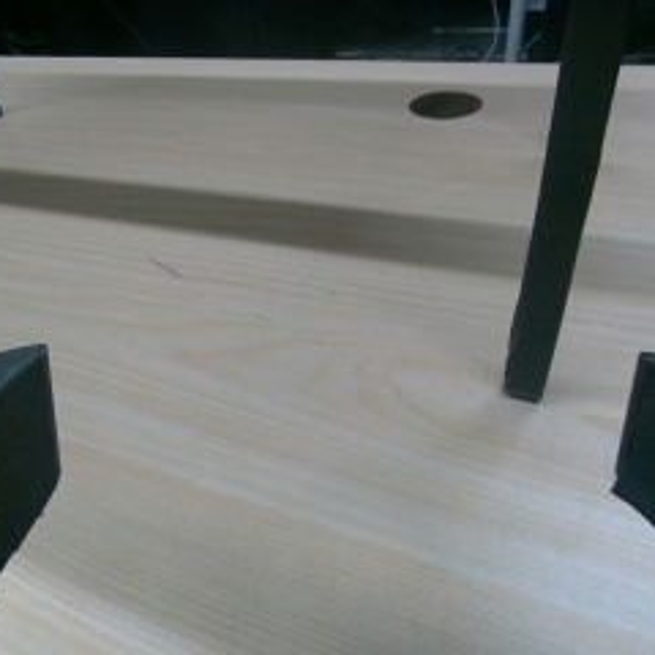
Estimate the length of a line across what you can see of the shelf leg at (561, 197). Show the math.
True size ≈ 1.2 cm
Edges: (539, 193), (587, 203)
Size in the image = √((587 − 539)² + (203 − 193)²) = 49 px
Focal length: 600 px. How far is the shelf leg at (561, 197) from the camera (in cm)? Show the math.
Depth = focal length × true size / size in the image = 600 × 1.2 / 49 = 14.7 cm
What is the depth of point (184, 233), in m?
0.306
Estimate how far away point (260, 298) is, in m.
0.261
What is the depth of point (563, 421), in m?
0.197
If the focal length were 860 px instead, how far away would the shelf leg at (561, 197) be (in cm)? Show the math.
Depth = focal length × true size / size in the image = 860 × 1.2 / 49 = 21.1 cm
